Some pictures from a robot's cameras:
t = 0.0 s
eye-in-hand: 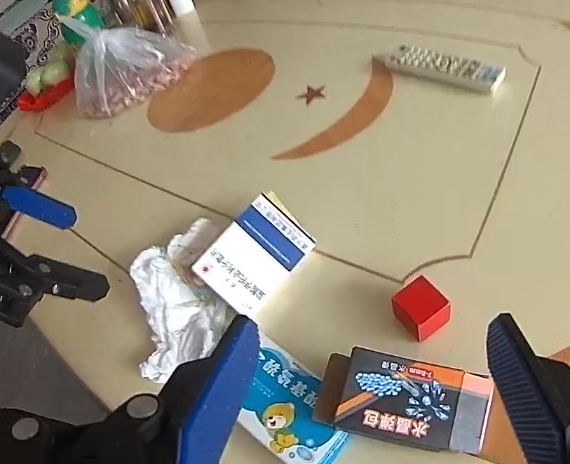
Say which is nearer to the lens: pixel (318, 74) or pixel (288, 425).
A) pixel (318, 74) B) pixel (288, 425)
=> B) pixel (288, 425)
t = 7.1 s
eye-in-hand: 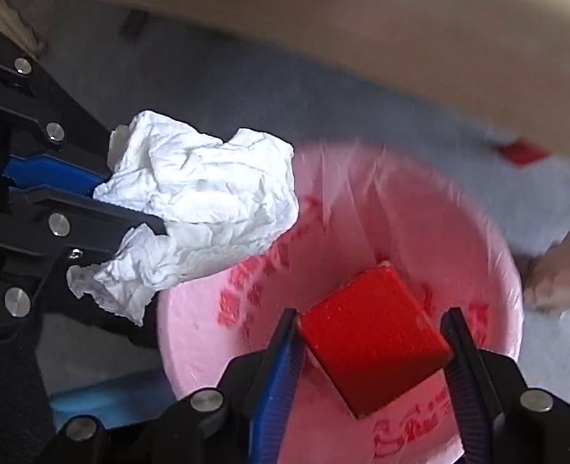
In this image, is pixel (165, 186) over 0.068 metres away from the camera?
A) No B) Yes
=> B) Yes
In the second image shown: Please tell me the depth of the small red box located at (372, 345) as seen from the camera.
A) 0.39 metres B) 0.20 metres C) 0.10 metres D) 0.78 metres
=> C) 0.10 metres
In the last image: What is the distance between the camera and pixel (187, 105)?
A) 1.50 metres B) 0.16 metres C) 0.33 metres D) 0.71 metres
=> D) 0.71 metres
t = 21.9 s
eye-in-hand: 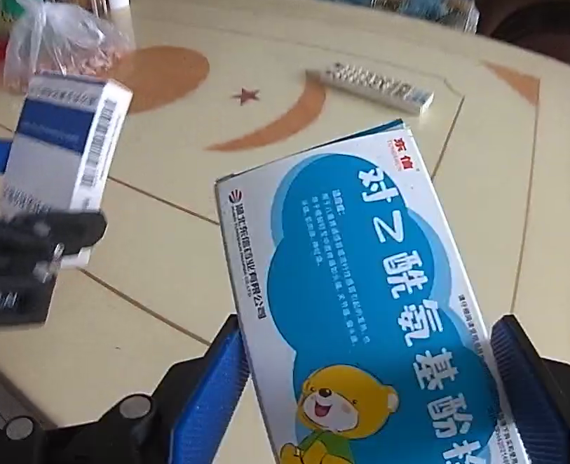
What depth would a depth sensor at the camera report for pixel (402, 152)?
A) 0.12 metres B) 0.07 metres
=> A) 0.12 metres
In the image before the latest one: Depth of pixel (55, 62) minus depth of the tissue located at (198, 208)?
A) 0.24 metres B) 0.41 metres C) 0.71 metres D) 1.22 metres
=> C) 0.71 metres
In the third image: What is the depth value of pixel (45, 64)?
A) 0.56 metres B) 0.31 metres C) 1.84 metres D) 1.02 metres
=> A) 0.56 metres
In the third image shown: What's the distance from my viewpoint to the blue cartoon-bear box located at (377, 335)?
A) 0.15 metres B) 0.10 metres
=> B) 0.10 metres
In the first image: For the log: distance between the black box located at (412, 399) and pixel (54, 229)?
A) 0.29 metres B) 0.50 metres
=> B) 0.50 metres
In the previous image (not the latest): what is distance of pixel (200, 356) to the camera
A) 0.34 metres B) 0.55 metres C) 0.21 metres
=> A) 0.34 metres
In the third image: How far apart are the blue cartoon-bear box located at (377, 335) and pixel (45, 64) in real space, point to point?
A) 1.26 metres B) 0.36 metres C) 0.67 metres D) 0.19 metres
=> C) 0.67 metres
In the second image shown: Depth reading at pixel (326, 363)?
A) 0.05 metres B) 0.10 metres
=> B) 0.10 metres
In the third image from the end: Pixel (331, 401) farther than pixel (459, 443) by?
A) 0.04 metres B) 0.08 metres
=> A) 0.04 metres
